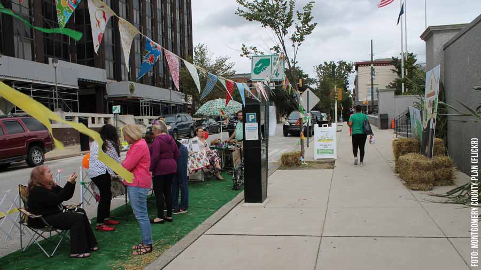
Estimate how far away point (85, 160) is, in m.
6.19
